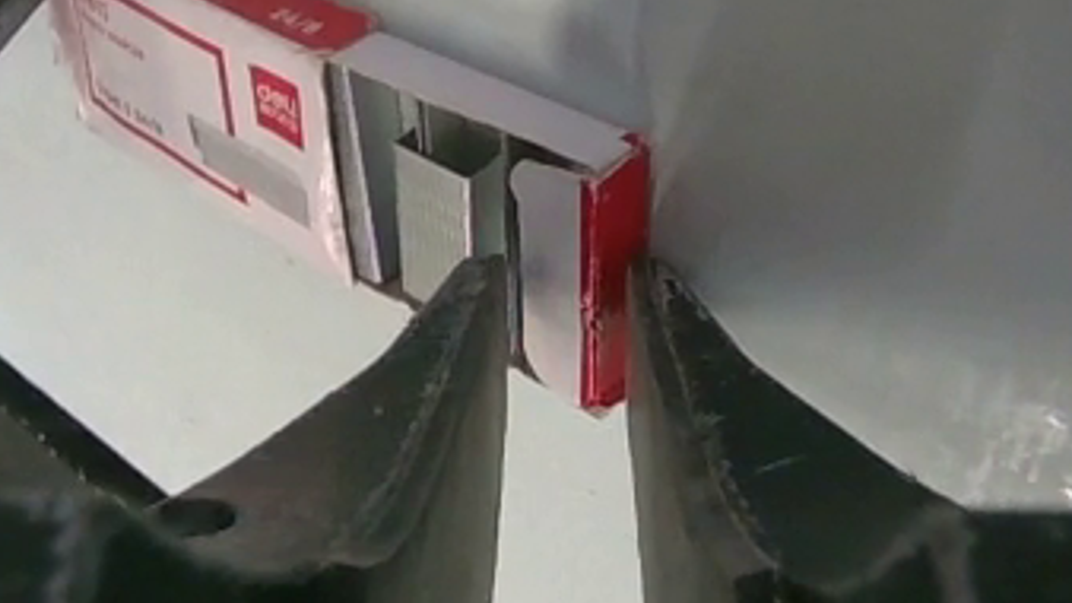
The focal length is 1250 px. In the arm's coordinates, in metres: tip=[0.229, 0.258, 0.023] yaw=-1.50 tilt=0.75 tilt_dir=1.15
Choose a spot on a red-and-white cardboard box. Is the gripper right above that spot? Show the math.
Red-and-white cardboard box: at (388, 160)
Spot straight below the gripper: (565, 274)
Gap right in the image ~ -0.021 m
Gap up in the image ~ 0.012 m
Image right, in the arm's axes = (cos(yaw), sin(yaw)) = (cos(-1.50), sin(-1.50)) = (0.071, -0.997)
Image up, in the arm's axes = (-sin(yaw), cos(yaw)) = (0.997, 0.071)
Move = gap right * image right + gap up * image up = -0.021 * (0.071, -0.997) + 0.012 * (0.997, 0.071) = (0.010, 0.022) m
New position = tip + move = (0.229, 0.258) + (0.010, 0.022) = (0.239, 0.280) m
Distance to move = sqrt(0.010**2 + 0.022**2) = 0.024 m
Lined up (within 0.02 m)? 0.024 >= 0.02, so no
